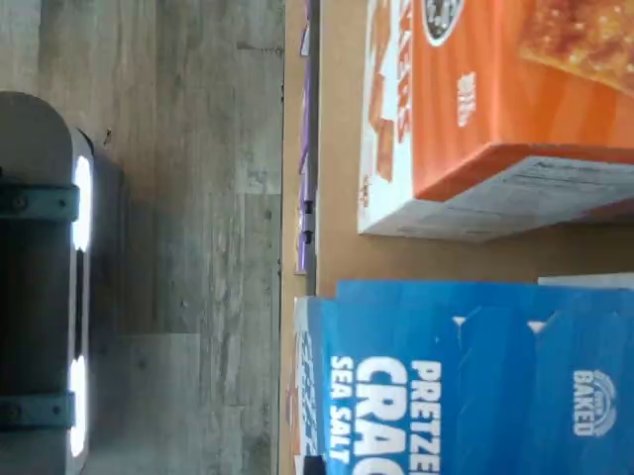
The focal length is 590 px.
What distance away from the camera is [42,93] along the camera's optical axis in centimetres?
103.4

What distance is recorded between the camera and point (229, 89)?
1071 millimetres

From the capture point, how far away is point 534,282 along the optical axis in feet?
1.144

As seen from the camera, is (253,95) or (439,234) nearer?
(439,234)

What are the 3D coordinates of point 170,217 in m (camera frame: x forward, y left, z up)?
(1.041, 0.269, 0.054)

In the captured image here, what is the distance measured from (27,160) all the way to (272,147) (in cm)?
45.7

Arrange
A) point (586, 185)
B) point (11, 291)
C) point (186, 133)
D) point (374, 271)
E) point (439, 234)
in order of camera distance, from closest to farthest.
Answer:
point (586, 185) → point (439, 234) → point (374, 271) → point (11, 291) → point (186, 133)

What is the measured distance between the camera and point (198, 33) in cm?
107.3

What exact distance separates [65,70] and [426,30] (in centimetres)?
99.7

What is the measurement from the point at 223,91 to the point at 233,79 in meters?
0.028

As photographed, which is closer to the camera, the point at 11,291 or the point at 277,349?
the point at 11,291

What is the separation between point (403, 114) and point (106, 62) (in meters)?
0.955

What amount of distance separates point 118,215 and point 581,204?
940mm

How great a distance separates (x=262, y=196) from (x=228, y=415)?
0.383m

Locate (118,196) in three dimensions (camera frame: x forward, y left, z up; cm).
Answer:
(103.4, 35.7, 8.9)

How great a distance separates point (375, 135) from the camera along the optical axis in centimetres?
29.3

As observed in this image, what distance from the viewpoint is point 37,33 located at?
1042 millimetres

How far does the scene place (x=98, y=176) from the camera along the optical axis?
1033 millimetres

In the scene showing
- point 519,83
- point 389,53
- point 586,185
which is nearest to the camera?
point 519,83

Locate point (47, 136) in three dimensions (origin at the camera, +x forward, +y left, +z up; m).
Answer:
(0.704, 0.326, 0.131)

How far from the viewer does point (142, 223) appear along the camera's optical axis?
1035 millimetres

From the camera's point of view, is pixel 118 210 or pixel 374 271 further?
pixel 118 210

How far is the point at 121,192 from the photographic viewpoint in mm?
1035
